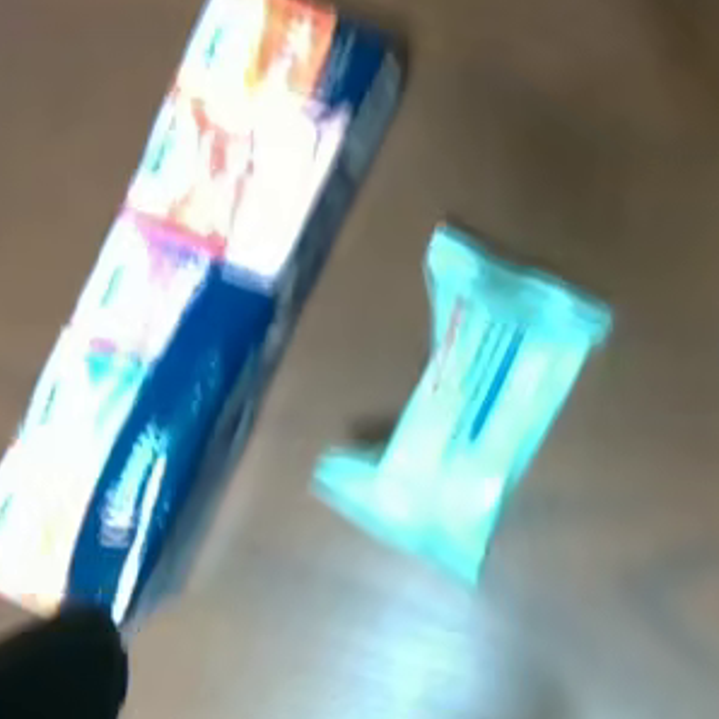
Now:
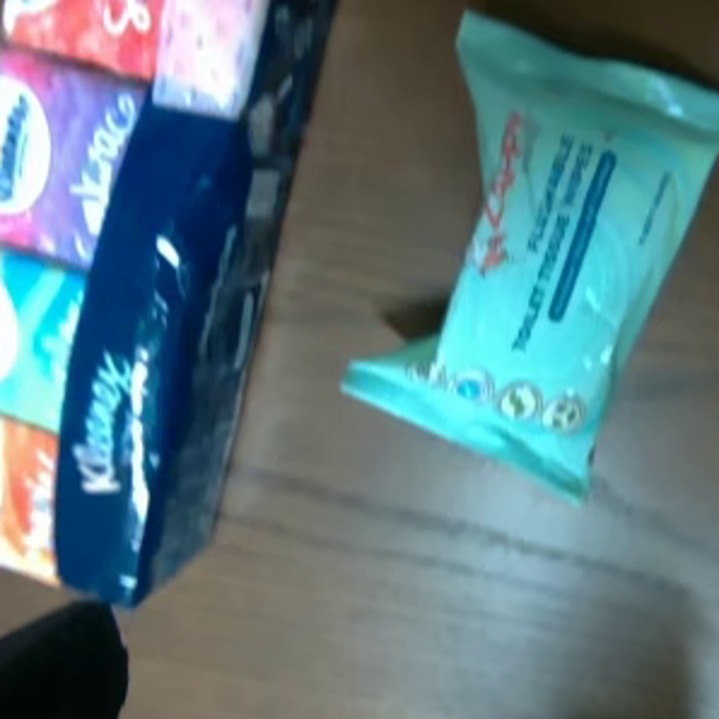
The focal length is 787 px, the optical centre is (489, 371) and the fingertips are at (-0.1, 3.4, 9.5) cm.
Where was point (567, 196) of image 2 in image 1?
[489, 358]
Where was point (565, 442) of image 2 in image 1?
[469, 537]
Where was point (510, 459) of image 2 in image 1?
[427, 546]
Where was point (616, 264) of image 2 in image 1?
[518, 408]
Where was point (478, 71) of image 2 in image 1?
[440, 268]
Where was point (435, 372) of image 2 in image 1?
[380, 470]
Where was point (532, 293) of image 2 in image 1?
[456, 422]
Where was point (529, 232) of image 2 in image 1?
[460, 380]
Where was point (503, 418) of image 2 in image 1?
[425, 513]
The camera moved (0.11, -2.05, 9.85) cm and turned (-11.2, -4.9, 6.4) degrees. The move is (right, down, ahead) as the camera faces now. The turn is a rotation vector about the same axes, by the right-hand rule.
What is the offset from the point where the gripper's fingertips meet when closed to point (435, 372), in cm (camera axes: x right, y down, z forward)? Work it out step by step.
Match in image 1: (380, 470)
Lens distortion: small
With the camera's turn undone = (380, 470) rotated by (11.2, 4.9, -6.4) degrees = (451, 323)
Shift in y = 323 - 372 = -49 px
Pixels from centre = 323 - 371 = -48 px
Depth = (focal length * move down - pixels from centre * move ahead) / shift = (787 * (-2.05) - (-48) * 9.85) / (-49) = (-1613.35 - (-472.8)) / (-49) = -1140.55 / (-49) = 23.3 cm
Right of the camera = (x - centre x) * depth / focal length = (435 - 489) * 23.3 / 787 = -1.6 cm
Down from the camera = (y - centre y) * depth / focal length = (372 - 371) * 23.3 / 787 = 0.0 cm
Offset = (right, down, depth) - fingertips = (-1.6, 0.0, 23.3) - (-0.1, 3.4, 9.5) = (-1.5, -3.4, 13.8) cm
Would the fingertips close on that exact spot? no
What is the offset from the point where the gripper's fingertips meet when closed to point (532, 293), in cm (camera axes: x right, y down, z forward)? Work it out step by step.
Match in image 1: (456, 422)
Lens distortion: small
With the camera's turn undone = (456, 422) rotated by (11.2, 4.9, -6.4) degrees = (521, 267)
Shift in y = 267 - 293 = -26 px
Pixels from centre = 267 - 371 = -104 px
Depth = (focal length * move down - pixels from centre * move ahead) / shift = (787 * (-2.05) - (-104) * 9.85) / (-26) = (-1613.35 - (-1024.4)) / (-26) = -588.95 / (-26) = 22.7 cm
Right of the camera = (x - centre x) * depth / focal length = (532 - 489) * 22.7 / 787 = 1.2 cm
Down from the camera = (y - centre y) * depth / focal length = (293 - 371) * 22.7 / 787 = -2.2 cm
Offset = (right, down, depth) - fingertips = (1.2, -2.2, 22.7) - (-0.1, 3.4, 9.5) = (1.3, -5.6, 13.2) cm
Would the fingertips close on that exact spot? no
